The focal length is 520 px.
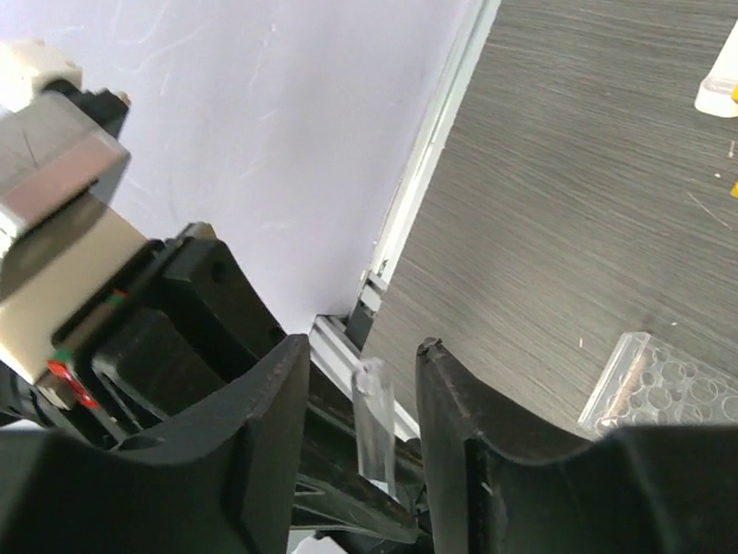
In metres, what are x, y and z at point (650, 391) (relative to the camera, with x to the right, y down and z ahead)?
(0.197, 0.080, 0.357)

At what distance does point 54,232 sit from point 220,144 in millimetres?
377

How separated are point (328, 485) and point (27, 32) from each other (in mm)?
389

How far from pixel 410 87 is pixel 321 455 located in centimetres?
47.9

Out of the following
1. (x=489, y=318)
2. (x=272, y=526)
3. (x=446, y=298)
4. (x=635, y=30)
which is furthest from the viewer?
(x=446, y=298)

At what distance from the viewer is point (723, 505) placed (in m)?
0.031

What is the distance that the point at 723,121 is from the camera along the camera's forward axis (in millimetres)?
334

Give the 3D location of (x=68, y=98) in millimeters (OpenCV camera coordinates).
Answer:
(-76, -45, 129)

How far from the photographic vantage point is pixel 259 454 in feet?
0.270

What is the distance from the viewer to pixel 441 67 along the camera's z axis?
56.6cm

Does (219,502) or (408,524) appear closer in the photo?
(219,502)

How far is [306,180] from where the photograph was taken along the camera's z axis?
1.823 ft

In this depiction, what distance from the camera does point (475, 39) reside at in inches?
19.74

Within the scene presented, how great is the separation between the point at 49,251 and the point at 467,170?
41.4 cm

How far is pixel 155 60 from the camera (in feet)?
1.377

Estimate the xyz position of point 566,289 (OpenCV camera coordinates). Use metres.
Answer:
(0.159, 0.010, 0.413)

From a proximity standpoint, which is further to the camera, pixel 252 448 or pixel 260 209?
pixel 260 209

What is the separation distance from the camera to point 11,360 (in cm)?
13.8

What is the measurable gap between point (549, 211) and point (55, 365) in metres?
0.380

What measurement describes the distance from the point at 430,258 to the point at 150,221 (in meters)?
0.275

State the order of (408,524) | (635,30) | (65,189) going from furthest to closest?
(635,30), (408,524), (65,189)

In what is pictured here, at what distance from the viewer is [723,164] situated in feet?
1.093
